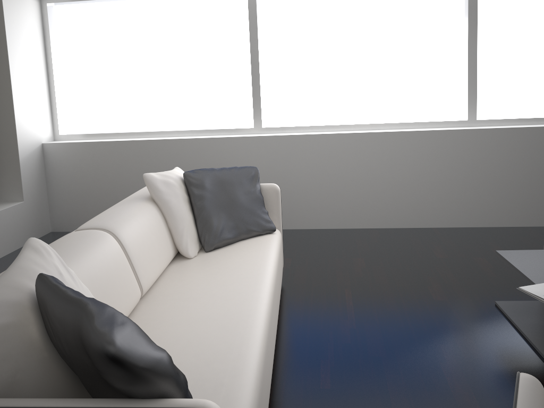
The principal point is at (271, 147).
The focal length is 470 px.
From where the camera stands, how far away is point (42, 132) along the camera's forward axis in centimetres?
448

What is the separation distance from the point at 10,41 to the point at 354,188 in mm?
3270

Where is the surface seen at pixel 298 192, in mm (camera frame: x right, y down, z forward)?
(239, 406, 4251)

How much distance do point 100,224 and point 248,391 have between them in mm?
1046

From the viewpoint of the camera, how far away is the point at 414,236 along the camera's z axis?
395 centimetres

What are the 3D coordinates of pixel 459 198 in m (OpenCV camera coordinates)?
(1.65, 0.44, 4.10)

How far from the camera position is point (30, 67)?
4.32 meters

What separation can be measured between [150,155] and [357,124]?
6.41 ft

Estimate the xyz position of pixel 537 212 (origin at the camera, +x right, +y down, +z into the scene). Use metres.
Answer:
(2.29, 0.56, 4.05)

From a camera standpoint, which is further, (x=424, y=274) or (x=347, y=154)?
(x=347, y=154)

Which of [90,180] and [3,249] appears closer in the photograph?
[3,249]

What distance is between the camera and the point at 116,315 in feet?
3.16

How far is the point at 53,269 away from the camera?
4.67ft

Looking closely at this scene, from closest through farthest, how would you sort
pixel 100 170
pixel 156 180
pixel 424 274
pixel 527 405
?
1. pixel 527 405
2. pixel 156 180
3. pixel 424 274
4. pixel 100 170

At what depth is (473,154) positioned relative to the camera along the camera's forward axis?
405 centimetres

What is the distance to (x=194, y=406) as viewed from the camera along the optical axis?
90 centimetres

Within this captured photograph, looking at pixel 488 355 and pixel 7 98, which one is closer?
pixel 488 355

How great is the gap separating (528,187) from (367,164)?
1380 millimetres

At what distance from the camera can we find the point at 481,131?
13.2ft

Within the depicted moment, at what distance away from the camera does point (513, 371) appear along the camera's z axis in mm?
2036

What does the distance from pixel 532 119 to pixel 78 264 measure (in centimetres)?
395

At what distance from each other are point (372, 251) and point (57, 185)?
9.88 feet

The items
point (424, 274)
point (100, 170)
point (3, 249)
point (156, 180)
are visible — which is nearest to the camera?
point (156, 180)
